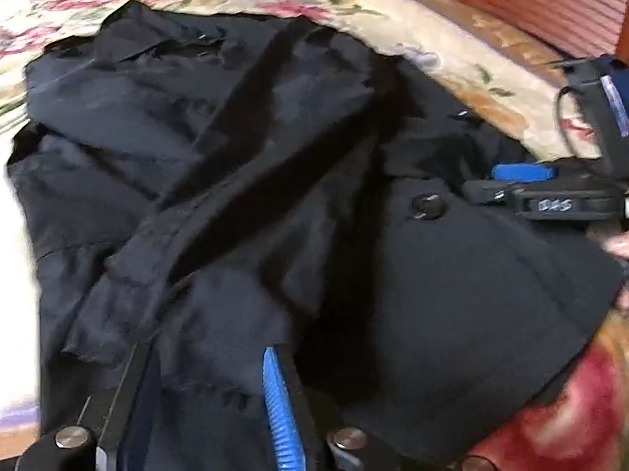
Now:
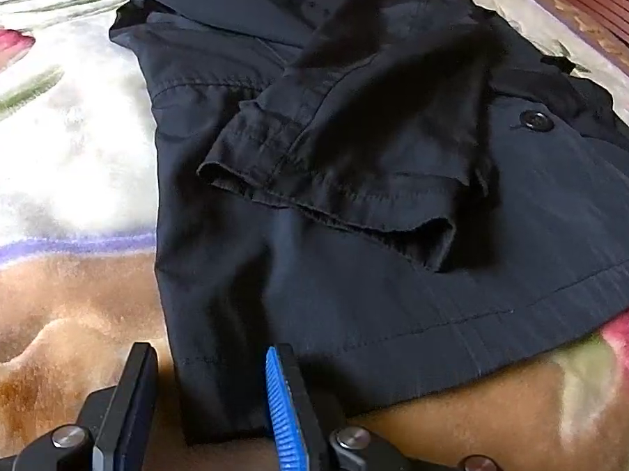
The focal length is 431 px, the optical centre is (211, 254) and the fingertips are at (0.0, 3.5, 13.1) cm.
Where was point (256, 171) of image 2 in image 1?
[106, 349]
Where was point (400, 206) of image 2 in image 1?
[243, 360]
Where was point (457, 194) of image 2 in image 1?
[307, 330]
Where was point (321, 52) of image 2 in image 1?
[186, 181]
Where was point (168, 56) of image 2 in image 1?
[47, 214]
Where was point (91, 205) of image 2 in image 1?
out of view
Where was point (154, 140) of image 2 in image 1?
[38, 310]
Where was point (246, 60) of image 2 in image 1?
[120, 203]
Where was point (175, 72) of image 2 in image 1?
[50, 236]
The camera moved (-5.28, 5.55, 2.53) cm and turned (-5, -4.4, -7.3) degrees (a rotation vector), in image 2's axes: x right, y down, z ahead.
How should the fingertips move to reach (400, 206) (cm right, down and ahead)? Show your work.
Match in image 1: (243, 360)
Lens distortion: too large to triangulate
Depth ~ 15.7 cm
Right of the camera ~ 7.4 cm
Down from the camera ~ -1.9 cm
Offset = (right, down, depth) - fingertips = (7.4, -1.9, 15.7) - (0.0, 3.5, 13.1) = (7.4, -5.4, 2.6) cm
Between the fingers? no
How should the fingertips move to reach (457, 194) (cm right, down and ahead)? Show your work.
Match in image 1: (307, 330)
Lens distortion: too large to triangulate
Depth ~ 15.3 cm
Right of the camera ~ 10.0 cm
Down from the camera ~ -2.4 cm
Offset = (right, down, depth) - fingertips = (10.0, -2.4, 15.3) - (0.0, 3.5, 13.1) = (10.0, -5.9, 2.2) cm
Between the fingers? no
